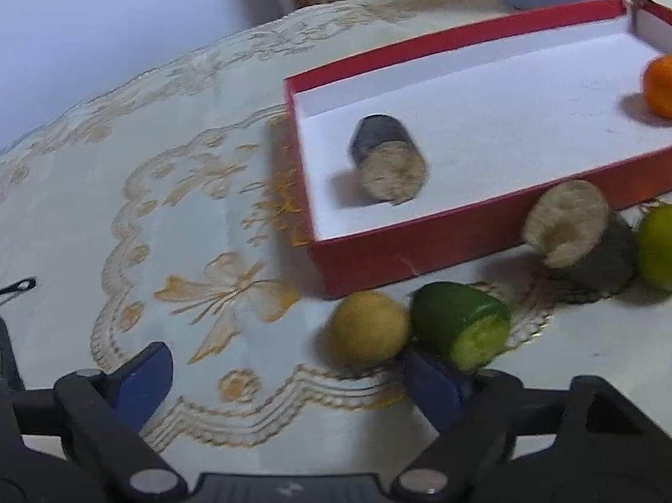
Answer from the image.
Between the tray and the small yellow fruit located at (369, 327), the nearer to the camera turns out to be the small yellow fruit.
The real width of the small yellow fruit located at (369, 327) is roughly 3.0 cm.
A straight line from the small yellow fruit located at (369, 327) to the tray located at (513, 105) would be 19.8 cm long.
